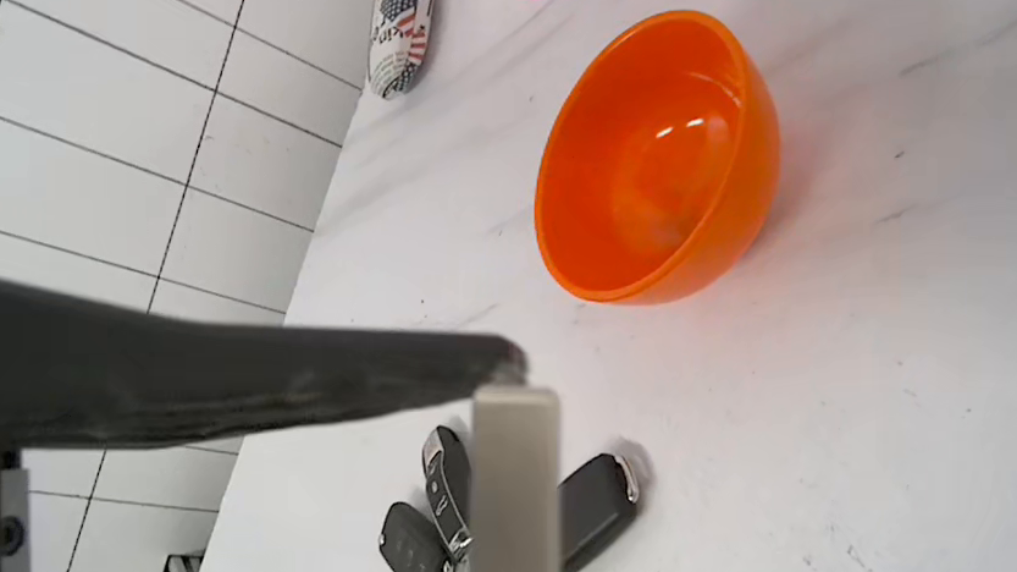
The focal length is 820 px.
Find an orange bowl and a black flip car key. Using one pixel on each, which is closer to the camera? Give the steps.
Orange bowl: pixel (663, 152), depth: about 36.5 cm
Black flip car key: pixel (410, 539), depth: about 46.2 cm
Comparison: 36.5 < 46.2
Closer to the camera: orange bowl
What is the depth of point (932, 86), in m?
0.294
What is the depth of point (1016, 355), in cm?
25.1
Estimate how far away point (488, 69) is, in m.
0.550
